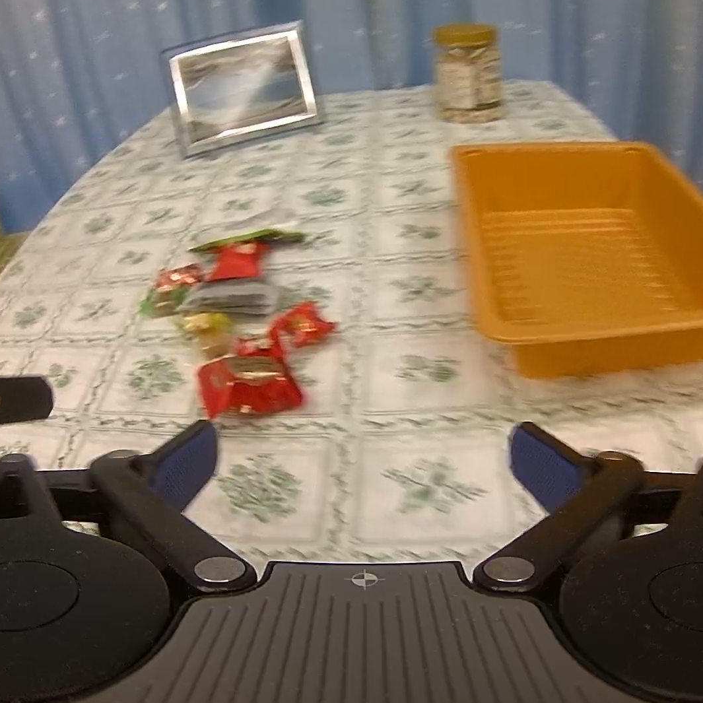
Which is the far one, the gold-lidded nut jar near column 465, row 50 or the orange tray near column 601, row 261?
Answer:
the gold-lidded nut jar
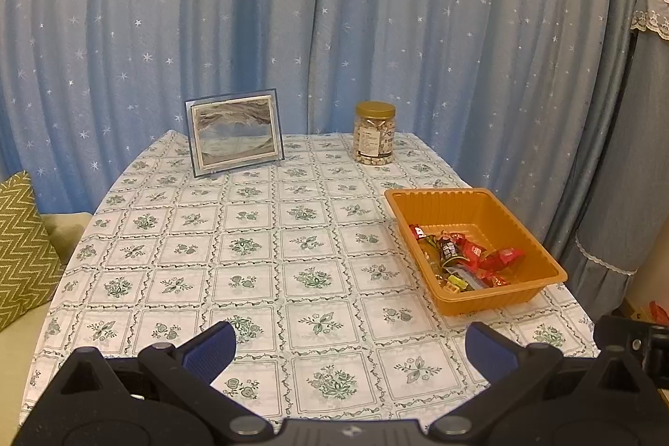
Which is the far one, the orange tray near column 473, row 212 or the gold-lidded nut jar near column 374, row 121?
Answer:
the gold-lidded nut jar
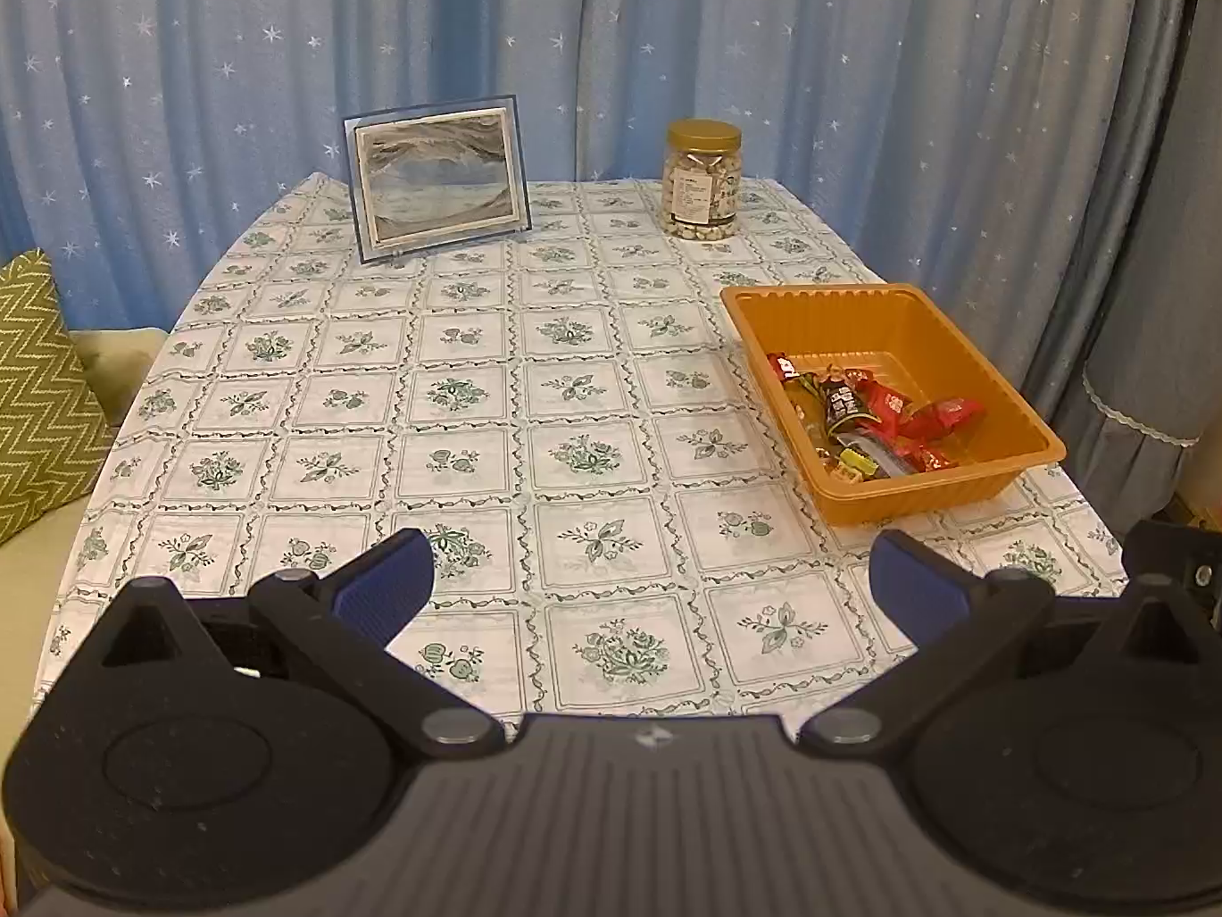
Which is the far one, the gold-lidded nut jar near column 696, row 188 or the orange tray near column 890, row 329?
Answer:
the gold-lidded nut jar
